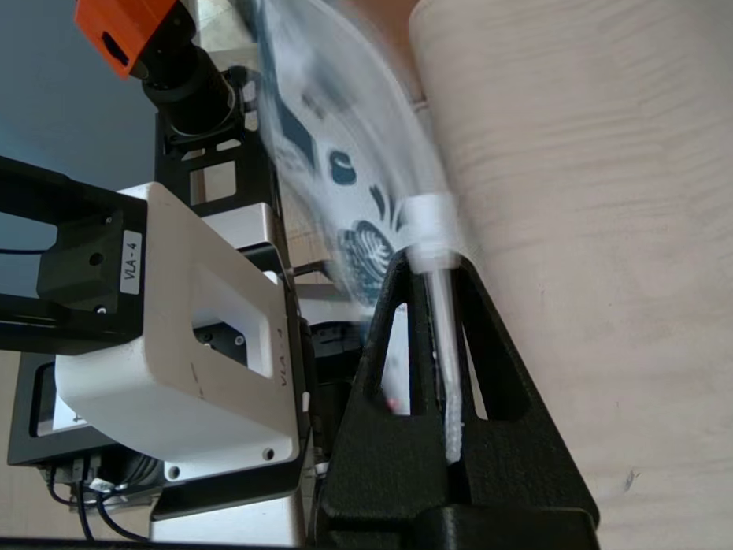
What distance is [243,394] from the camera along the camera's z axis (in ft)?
1.342

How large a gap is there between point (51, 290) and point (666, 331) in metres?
0.343

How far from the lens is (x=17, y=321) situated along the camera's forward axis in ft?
0.827

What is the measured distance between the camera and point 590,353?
277 mm

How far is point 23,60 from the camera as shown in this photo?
0.805 m

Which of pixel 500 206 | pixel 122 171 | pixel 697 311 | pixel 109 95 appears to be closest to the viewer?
pixel 697 311

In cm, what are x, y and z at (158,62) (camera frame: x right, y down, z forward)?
(-22.5, -23.1, 55.9)

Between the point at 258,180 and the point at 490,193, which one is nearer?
the point at 490,193

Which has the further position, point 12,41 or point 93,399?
point 12,41

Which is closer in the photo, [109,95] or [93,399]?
[93,399]

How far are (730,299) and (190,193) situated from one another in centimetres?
57.5

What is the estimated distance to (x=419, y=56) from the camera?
0.429 m

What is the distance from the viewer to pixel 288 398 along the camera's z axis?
505 mm

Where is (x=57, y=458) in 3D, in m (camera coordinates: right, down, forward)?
(-0.311, 0.185, 0.520)

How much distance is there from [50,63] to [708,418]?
97.4 cm

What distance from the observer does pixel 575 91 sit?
0.355 m

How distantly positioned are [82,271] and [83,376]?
60 mm

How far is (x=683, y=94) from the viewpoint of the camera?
328mm

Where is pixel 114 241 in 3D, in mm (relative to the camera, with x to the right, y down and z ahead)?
(-148, -20, 304)

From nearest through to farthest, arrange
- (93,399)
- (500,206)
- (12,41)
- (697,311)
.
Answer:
(697,311), (93,399), (500,206), (12,41)

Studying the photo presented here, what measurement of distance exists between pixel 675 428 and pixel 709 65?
0.246 meters

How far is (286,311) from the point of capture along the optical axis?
0.568 m

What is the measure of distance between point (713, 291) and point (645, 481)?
0.355 ft
